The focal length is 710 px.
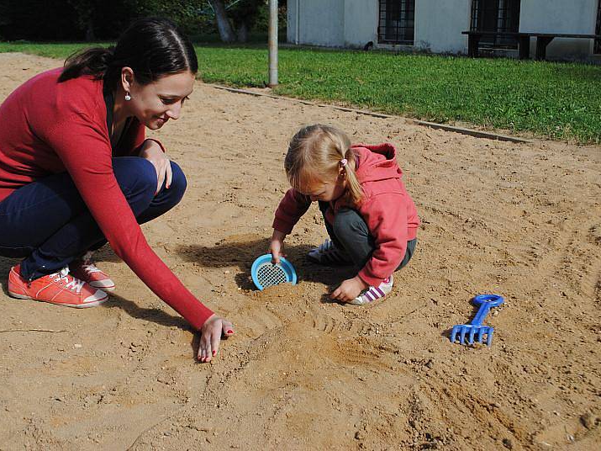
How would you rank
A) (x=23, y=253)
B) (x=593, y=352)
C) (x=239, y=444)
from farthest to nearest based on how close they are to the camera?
(x=23, y=253), (x=593, y=352), (x=239, y=444)

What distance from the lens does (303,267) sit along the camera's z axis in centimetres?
383

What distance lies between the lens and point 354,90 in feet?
30.5

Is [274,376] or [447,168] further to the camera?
[447,168]

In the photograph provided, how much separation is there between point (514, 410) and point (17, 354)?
6.42ft

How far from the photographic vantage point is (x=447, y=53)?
17.3 metres

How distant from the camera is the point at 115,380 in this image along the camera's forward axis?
107 inches

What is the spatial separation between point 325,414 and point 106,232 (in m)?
1.10

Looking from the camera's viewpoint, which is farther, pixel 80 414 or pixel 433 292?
pixel 433 292

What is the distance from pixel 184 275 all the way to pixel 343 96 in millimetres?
5521

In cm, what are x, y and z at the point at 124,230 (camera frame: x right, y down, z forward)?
(-68, 2, 275)

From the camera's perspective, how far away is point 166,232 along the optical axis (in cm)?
437

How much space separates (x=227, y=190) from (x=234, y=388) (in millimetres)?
2667

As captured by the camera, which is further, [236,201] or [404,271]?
[236,201]

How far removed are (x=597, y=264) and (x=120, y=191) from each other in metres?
2.43

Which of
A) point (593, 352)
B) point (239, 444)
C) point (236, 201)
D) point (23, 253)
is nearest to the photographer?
point (239, 444)

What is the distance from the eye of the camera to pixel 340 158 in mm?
3073

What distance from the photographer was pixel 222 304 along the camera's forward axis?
3378 millimetres

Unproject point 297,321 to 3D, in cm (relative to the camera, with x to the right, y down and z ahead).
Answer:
(-1, 43, 317)

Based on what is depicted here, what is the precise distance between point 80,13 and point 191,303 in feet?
85.1

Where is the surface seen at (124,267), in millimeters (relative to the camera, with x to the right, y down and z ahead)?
(-952, 230, 3833)

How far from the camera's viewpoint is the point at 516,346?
2881 millimetres

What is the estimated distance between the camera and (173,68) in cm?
276
